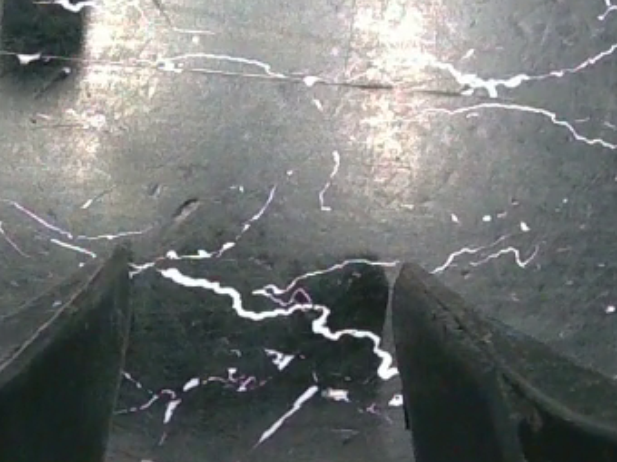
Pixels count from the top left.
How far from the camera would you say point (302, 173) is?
I'd say 15.5 cm.
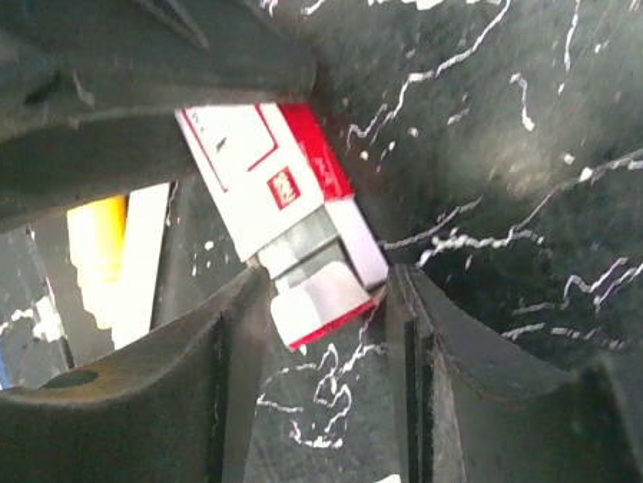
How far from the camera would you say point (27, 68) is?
I'd say 8.4 cm.
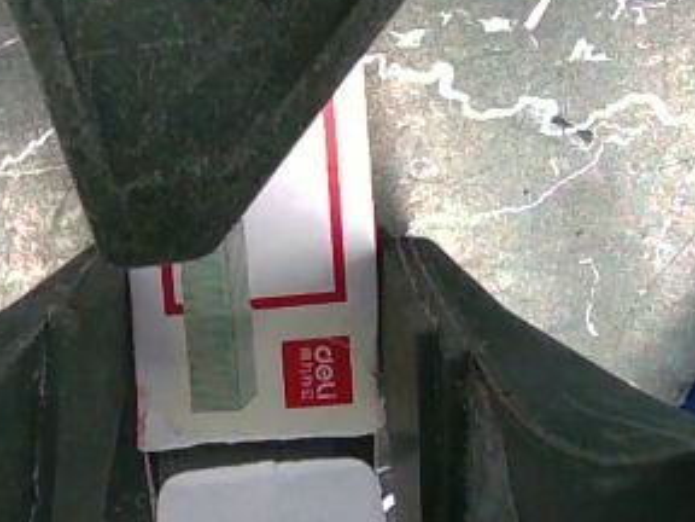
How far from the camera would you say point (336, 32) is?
I'd say 8.6 cm.
